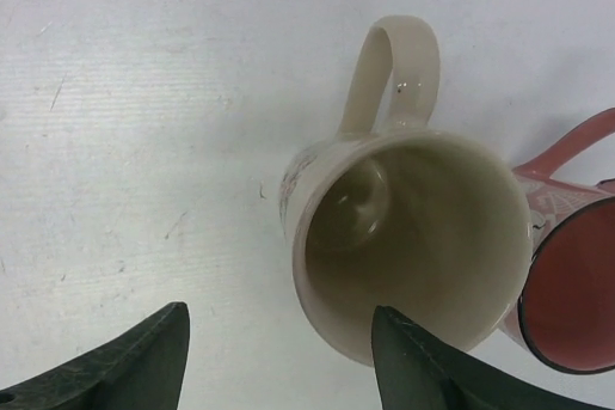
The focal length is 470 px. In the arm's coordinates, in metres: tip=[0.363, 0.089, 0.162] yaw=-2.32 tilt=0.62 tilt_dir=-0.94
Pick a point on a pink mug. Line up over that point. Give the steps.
Pink mug: pixel (595, 304)
Where the gripper would land: (251, 219)
Offset right in the picture ≈ 0.183 m
Offset up in the picture ≈ -0.036 m
Picture right, in the arm's axes = (cos(yaw), sin(yaw)) = (cos(-2.32), sin(-2.32)) = (-0.681, -0.732)
Picture up, in the arm's axes = (-sin(yaw), cos(yaw)) = (0.732, -0.681)
Move = offset right * picture right + offset up * picture up = 0.183 * (-0.681, -0.732) + (-0.036) * (0.732, -0.681) = (-0.151, -0.109) m
New position = tip + move = (0.363, 0.089) + (-0.151, -0.109) = (0.212, -0.020) m
Length of the move = sqrt((-0.151)^2 + (-0.109)^2) = 0.186 m
Already lined up (within 0.02 m)? 0.186 >= 0.02, so no
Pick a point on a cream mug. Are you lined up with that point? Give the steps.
Cream mug: pixel (404, 216)
Where the gripper would land: (251, 219)
Offset right in the picture ≈ 0.091 m
Offset up in the picture ≈ 0.005 m
Picture right, in the arm's axes = (cos(yaw), sin(yaw)) = (cos(-2.32), sin(-2.32)) = (-0.681, -0.732)
Picture up, in the arm's axes = (-sin(yaw), cos(yaw)) = (0.732, -0.681)
Move = offset right * picture right + offset up * picture up = 0.091 * (-0.681, -0.732) + 0.005 * (0.732, -0.681) = (-0.058, -0.070) m
New position = tip + move = (0.363, 0.089) + (-0.058, -0.070) = (0.305, 0.019) m
Length of the move = sqrt((-0.058)^2 + (-0.070)^2) = 0.091 m
Lined up (within 0.02 m)? 0.091 >= 0.02, so no
